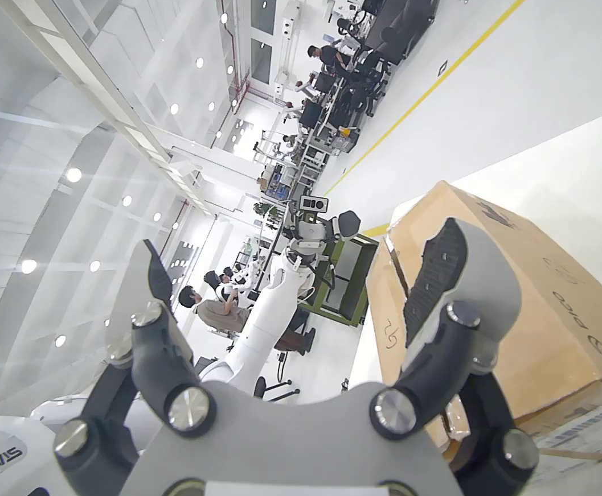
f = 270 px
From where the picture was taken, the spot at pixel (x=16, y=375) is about 3869 millimeters away.
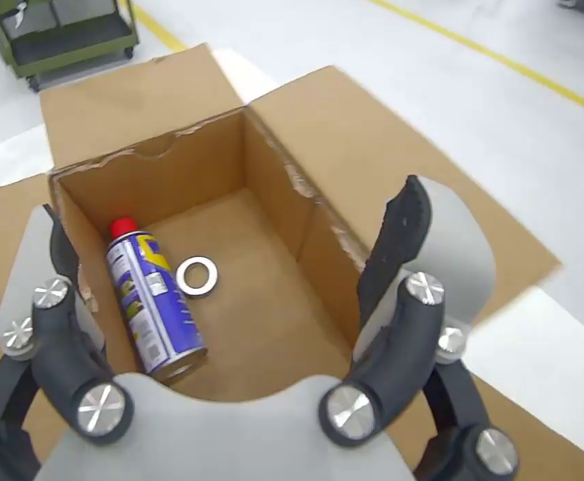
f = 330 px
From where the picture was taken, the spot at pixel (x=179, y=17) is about 1911 millimeters away.
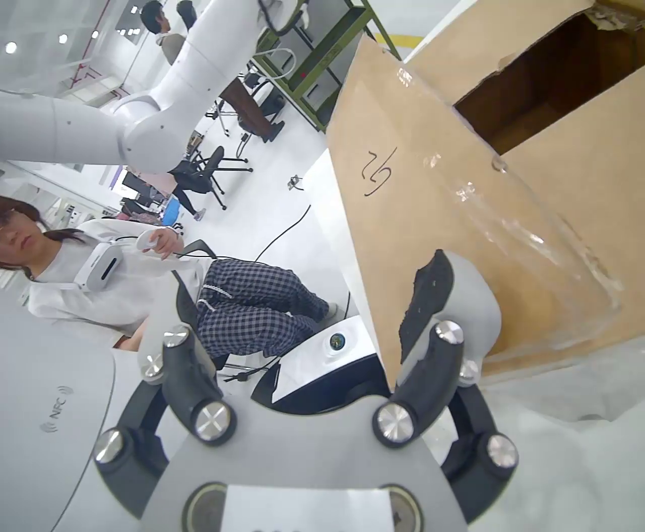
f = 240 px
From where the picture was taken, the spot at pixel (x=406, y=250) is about 169 millimeters away.
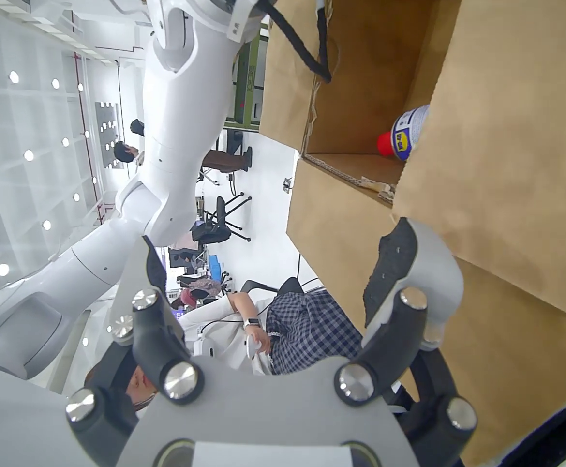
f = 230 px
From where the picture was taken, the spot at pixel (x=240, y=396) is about 57 millimeters away.
